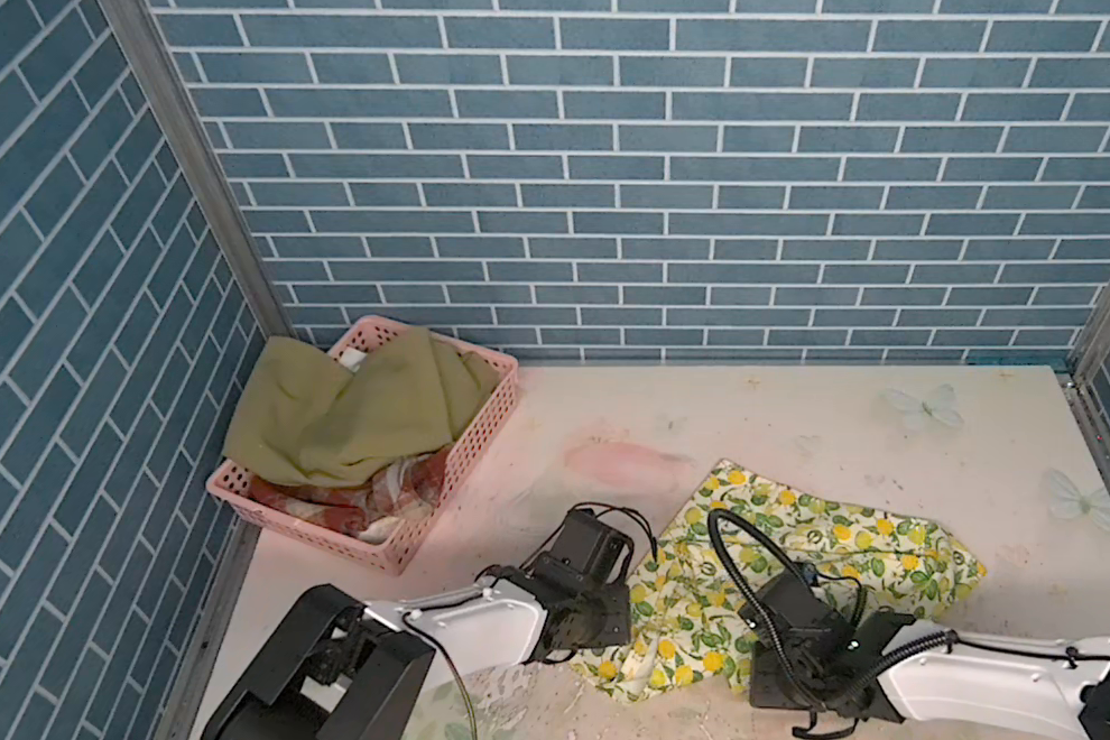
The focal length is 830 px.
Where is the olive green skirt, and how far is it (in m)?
(297, 416), 1.082 m
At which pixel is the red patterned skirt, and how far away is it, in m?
(404, 488), 0.930 m
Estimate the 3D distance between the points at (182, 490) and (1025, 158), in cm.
110.5
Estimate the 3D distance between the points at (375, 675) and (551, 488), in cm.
62.6
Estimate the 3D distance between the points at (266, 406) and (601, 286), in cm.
47.0
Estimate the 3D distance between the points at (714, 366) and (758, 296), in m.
0.134
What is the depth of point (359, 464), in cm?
99.6
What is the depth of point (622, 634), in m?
0.863
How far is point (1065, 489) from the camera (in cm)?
110.5
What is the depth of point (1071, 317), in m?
1.217
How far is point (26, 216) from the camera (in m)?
0.740
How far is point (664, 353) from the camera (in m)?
1.286
